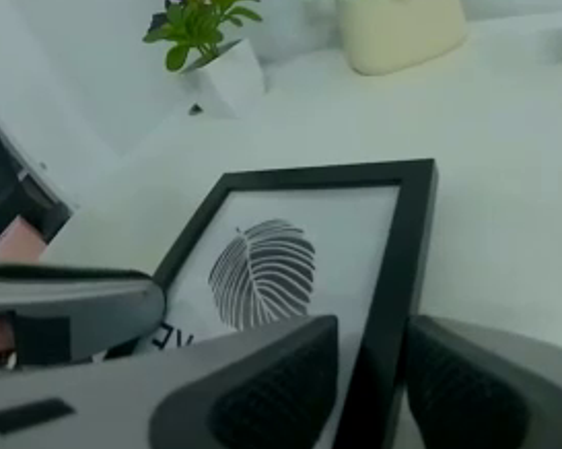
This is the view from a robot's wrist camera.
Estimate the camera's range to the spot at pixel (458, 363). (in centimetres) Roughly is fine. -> 8
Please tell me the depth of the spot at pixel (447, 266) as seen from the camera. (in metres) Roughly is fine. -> 0.12
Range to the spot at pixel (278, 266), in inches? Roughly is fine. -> 6
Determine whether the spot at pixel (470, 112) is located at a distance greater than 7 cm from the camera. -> Yes
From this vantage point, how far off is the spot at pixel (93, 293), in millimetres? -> 136
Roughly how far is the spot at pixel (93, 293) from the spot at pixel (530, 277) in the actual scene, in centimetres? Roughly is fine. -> 18
